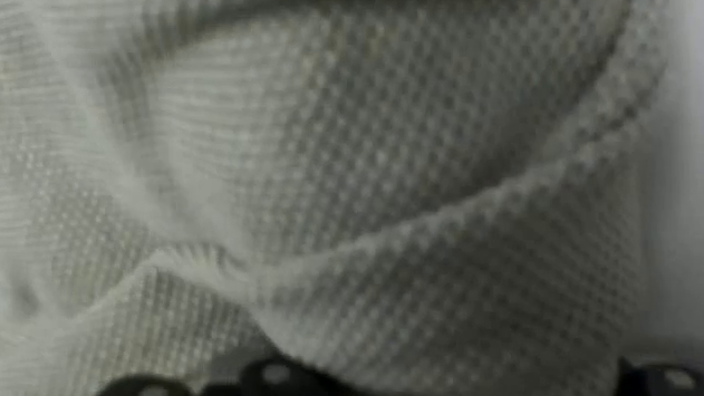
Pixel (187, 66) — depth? That's 0.120 metres.
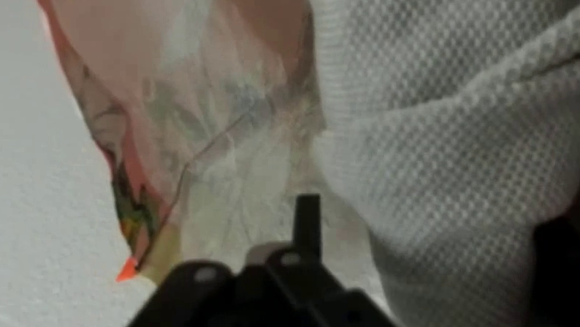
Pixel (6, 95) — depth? That's 0.697 metres.
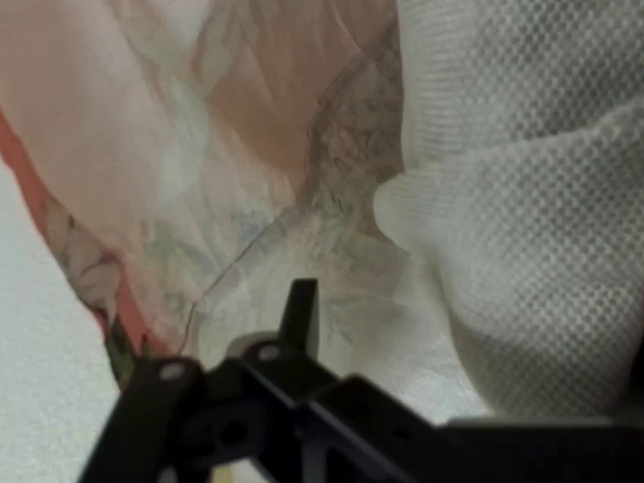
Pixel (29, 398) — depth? That's 0.456 metres.
